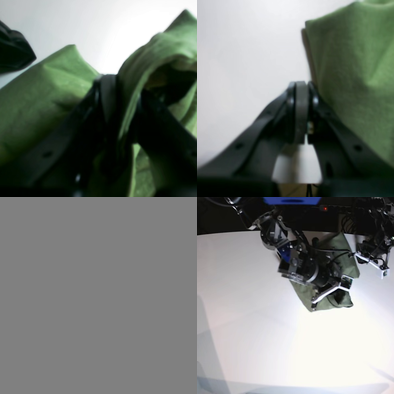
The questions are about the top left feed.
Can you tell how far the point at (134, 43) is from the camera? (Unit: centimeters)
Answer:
It's about 24.0 cm away.
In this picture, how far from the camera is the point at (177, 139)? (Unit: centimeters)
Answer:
Looks like 6.0 cm.
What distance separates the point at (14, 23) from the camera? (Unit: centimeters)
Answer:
Approximately 21.4 cm.
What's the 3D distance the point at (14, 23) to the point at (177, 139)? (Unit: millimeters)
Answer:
Roughly 229 mm in a straight line.
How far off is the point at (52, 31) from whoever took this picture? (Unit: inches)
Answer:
Depth: 8.7 in.
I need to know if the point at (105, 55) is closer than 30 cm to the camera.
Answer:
yes
